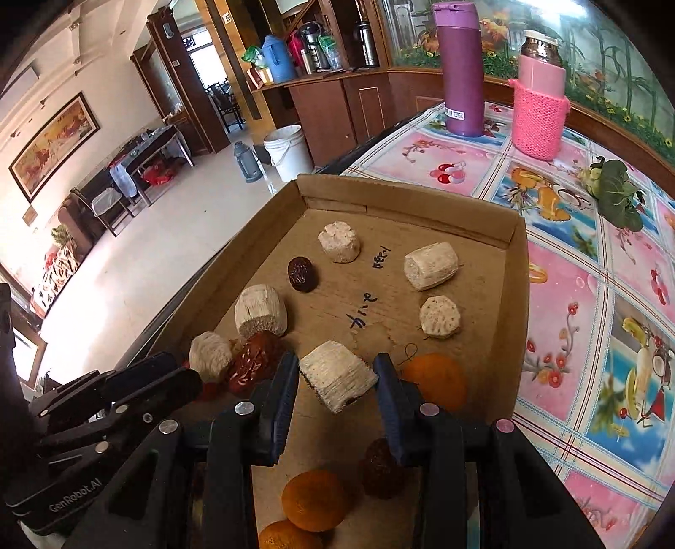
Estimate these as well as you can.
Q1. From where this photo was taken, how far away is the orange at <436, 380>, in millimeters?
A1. 108

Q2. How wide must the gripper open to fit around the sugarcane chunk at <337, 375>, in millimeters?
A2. 24

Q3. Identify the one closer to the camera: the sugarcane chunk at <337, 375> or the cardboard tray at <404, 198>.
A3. sugarcane chunk

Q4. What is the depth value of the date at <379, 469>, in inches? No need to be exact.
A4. 4

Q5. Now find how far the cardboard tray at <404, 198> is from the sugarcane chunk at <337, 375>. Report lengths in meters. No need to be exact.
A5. 0.15

